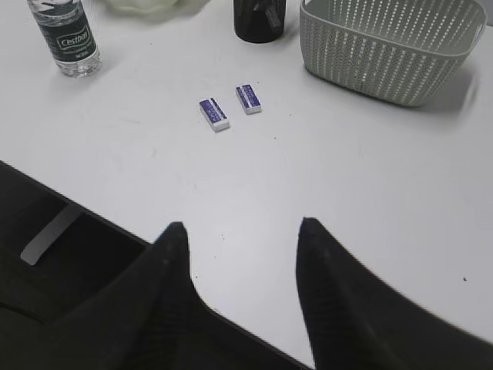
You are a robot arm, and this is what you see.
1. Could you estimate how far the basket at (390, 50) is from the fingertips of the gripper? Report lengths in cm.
37 centimeters
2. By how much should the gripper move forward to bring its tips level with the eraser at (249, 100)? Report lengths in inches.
14 inches
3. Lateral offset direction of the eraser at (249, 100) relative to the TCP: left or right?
right
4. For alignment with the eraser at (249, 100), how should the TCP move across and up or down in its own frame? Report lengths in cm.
right 1 centimeter, then down 4 centimeters
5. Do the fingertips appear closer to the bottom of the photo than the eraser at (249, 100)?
yes
